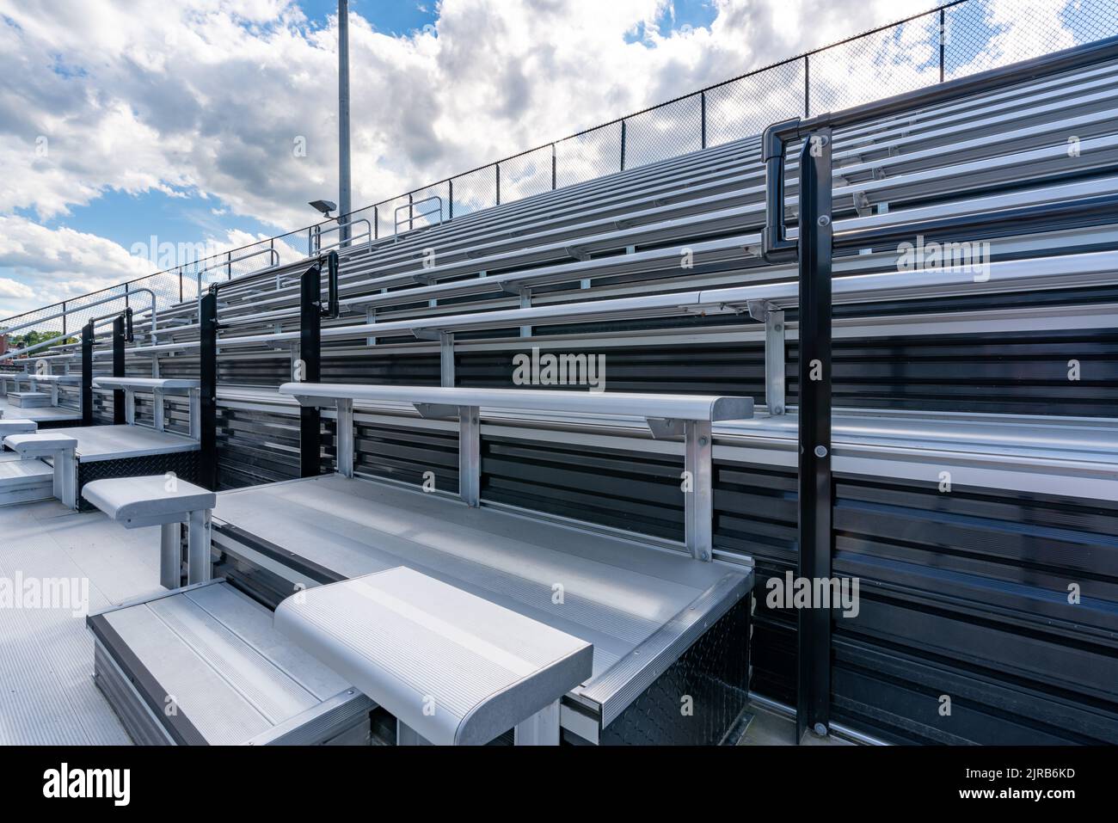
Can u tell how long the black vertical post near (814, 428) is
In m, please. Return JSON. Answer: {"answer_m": 1.70}
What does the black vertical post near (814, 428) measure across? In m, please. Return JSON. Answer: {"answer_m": 0.08}
